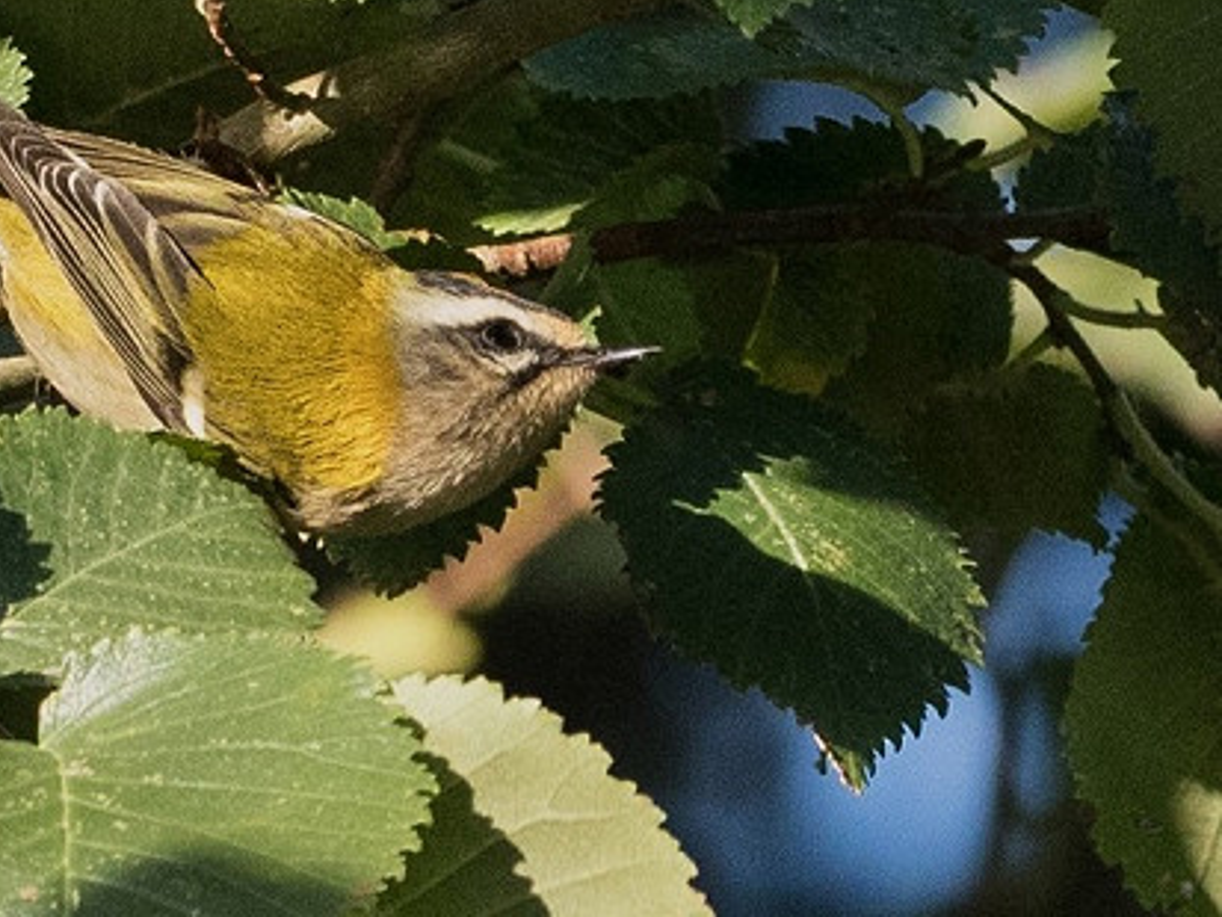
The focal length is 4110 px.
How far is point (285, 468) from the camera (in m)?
0.42
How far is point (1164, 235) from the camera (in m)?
0.37
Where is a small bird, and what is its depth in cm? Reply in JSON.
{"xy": [208, 297], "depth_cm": 43.9}
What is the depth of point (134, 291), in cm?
43.6
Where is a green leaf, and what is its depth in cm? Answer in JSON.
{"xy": [824, 39], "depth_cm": 36.3}
